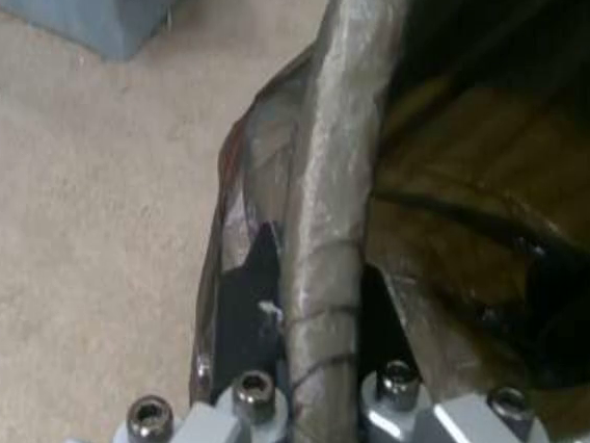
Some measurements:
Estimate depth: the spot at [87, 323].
45.3 cm.

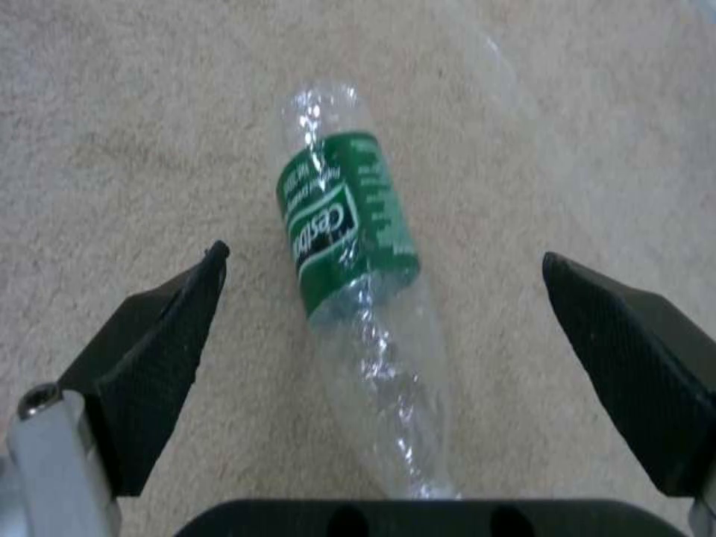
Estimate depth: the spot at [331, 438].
15.2 cm.

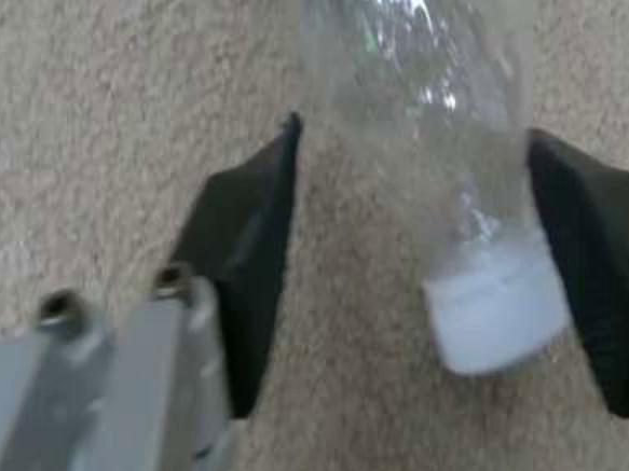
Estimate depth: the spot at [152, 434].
6.6 cm.

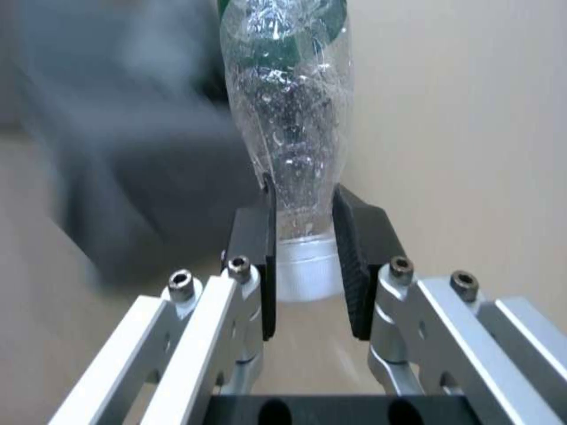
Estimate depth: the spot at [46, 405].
48.6 cm.

